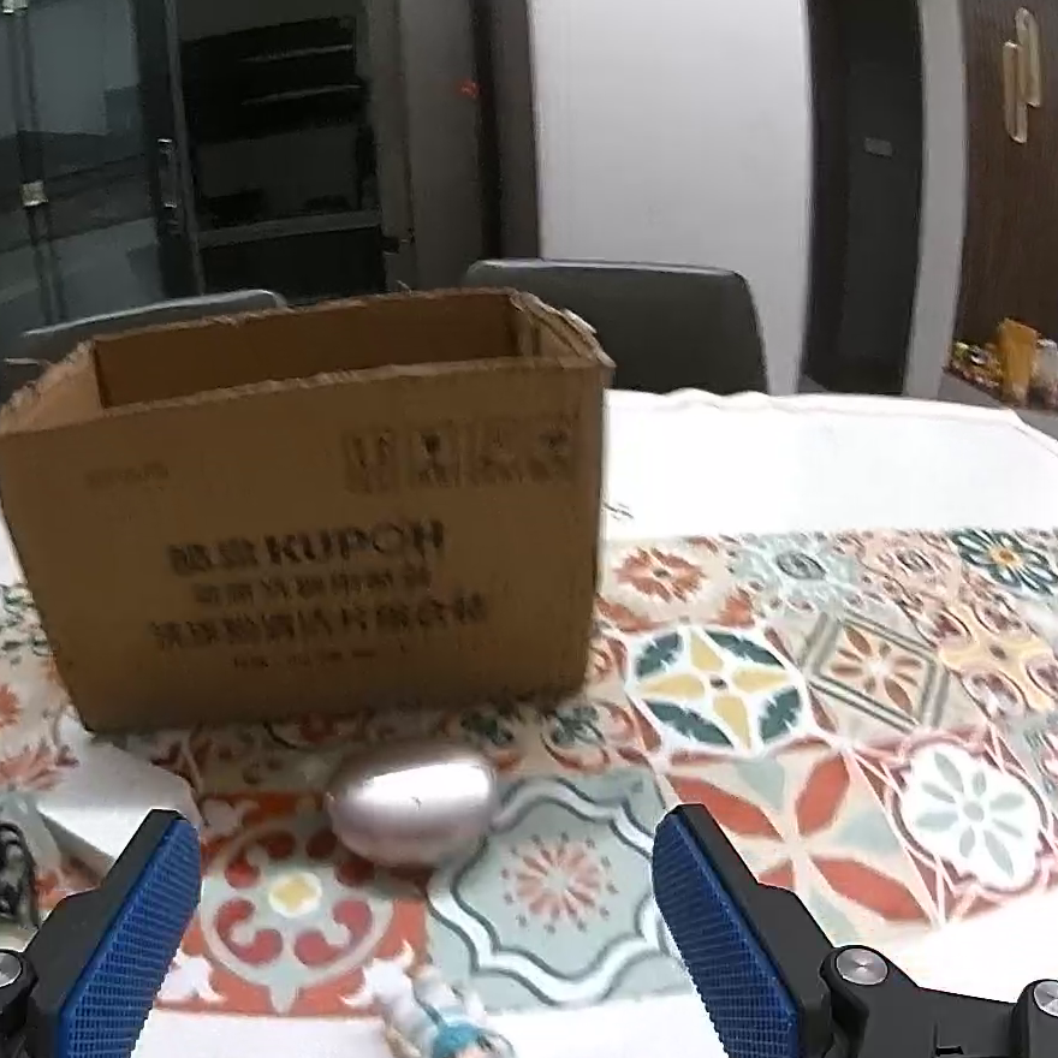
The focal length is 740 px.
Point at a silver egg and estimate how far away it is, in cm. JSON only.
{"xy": [414, 800], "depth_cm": 24.2}
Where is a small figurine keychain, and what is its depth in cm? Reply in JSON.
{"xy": [456, 1046], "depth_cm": 17.0}
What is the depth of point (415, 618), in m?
0.29
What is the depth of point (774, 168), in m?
1.19
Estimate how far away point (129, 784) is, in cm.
26.0
